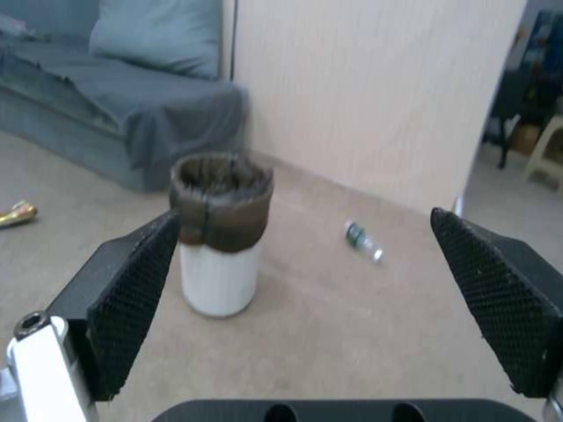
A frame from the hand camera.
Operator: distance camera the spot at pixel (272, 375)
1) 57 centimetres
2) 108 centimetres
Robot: 1
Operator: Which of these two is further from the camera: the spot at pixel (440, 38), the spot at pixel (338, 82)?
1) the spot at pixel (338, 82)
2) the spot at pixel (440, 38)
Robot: 1
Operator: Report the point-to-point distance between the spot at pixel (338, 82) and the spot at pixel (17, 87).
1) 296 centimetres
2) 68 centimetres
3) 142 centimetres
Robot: 3
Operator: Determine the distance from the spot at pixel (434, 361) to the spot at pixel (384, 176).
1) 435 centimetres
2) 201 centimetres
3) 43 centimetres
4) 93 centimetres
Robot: 4
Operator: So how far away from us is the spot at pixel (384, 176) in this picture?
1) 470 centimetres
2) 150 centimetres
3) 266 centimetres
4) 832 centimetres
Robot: 2
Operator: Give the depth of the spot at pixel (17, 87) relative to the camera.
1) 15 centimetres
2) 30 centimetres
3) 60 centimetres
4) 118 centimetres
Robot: 4
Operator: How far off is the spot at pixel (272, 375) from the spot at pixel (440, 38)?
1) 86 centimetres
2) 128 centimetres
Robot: 2
